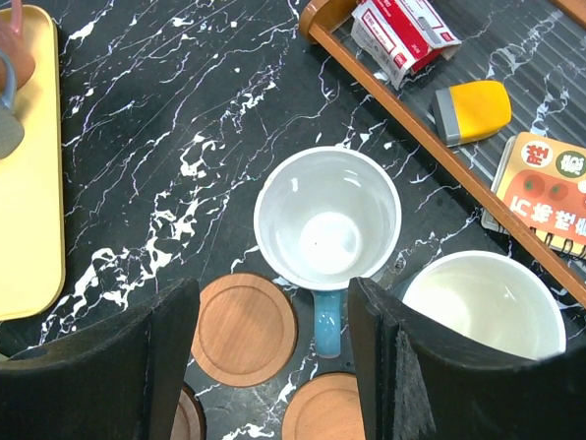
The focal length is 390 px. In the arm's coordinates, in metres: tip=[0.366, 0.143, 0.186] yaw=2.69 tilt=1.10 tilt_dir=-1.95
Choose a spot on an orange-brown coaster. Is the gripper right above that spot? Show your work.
Orange-brown coaster: pixel (246, 335)
Going straight down, the gripper lands at: (308, 304)
Error right in the image ≈ -0.049 m
Error up in the image ≈ -0.023 m
Image right, in the arm's axes = (cos(yaw), sin(yaw)) = (cos(2.69), sin(2.69)) = (-0.900, 0.436)
Image up, in the arm's axes = (-sin(yaw), cos(yaw)) = (-0.436, -0.900)
Move = error right · image right + error up · image up = -0.049 · (-0.900, 0.436) + (-0.023) · (-0.436, -0.900) = (0.054, -0.001) m
New position = tip + move = (0.366, 0.143) + (0.054, -0.001) = (0.420, 0.142) m
Distance to move = √(0.054² + (-0.001)²) = 0.054 m
Lined up (within 0.02 m)? 0.054 ≥ 0.02, so no
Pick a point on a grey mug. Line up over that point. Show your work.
Grey mug: pixel (1, 132)
Going straight down, the gripper lands at: (308, 304)
Error right in the image ≈ -0.271 m
Error up in the image ≈ 0.154 m
Image right, in the arm's axes = (cos(yaw), sin(yaw)) = (cos(2.69), sin(2.69)) = (-0.900, 0.436)
Image up, in the arm's axes = (-sin(yaw), cos(yaw)) = (-0.436, -0.900)
Move = error right · image right + error up · image up = -0.271 · (-0.900, 0.436) + 0.154 · (-0.436, -0.900) = (0.177, -0.257) m
New position = tip + move = (0.366, 0.143) + (0.177, -0.257) = (0.543, -0.114) m
Distance to move = √(0.177² + (-0.257)²) = 0.312 m
Lined up before the move (within 0.02 m)? 0.312 ≥ 0.02, so no
